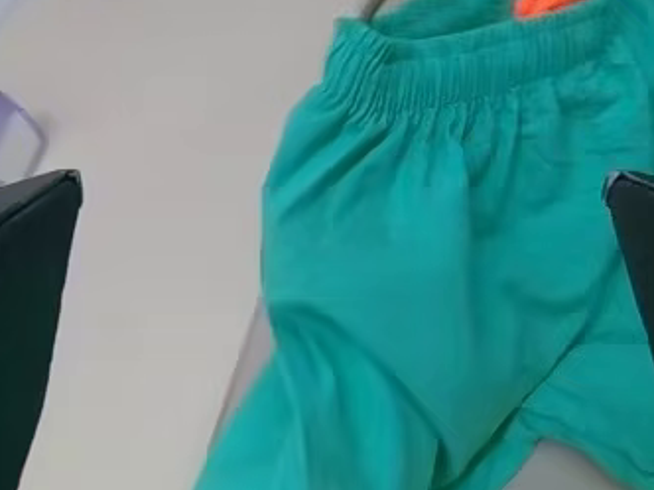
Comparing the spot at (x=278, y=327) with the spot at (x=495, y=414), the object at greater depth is the spot at (x=495, y=414).
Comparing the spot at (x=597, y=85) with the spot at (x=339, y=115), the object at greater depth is the spot at (x=597, y=85).
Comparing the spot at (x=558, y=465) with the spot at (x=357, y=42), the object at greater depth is the spot at (x=558, y=465).
